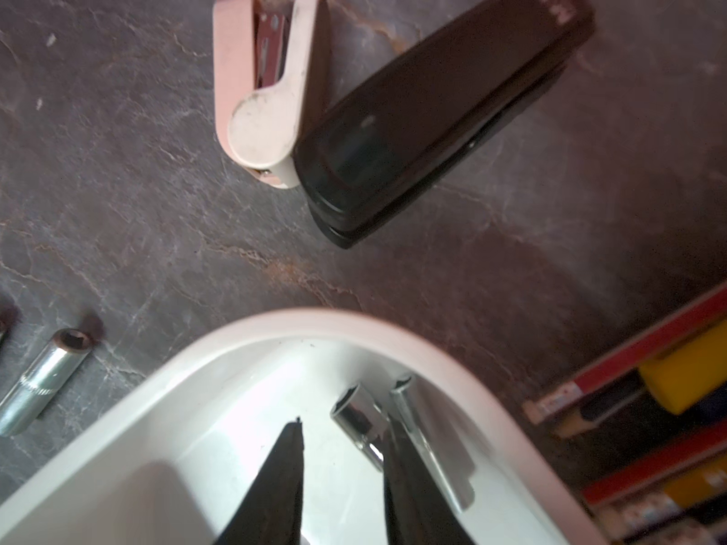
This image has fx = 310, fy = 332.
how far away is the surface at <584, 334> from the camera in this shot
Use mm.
It's roughly 126 millimeters from the lens.

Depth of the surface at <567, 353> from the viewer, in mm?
It's about 126 millimeters away.

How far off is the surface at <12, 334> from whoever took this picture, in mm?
Somewhere near 135 millimeters.

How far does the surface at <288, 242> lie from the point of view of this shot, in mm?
131 millimeters.

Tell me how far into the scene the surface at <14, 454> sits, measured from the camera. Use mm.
The surface at <14, 454> sits about 134 millimeters away.

